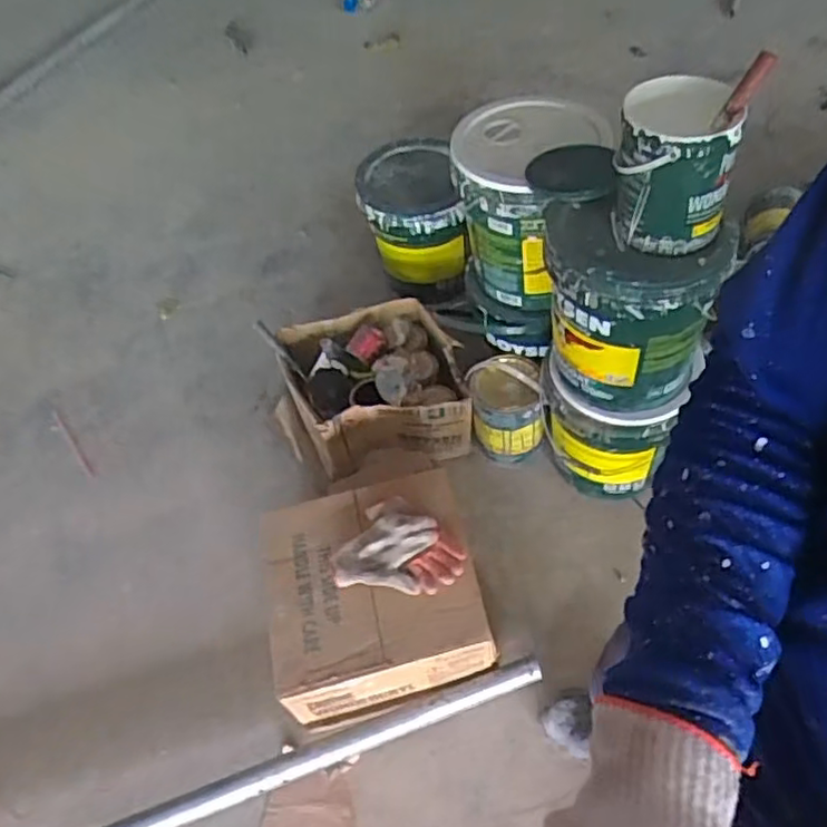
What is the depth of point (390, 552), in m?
1.289
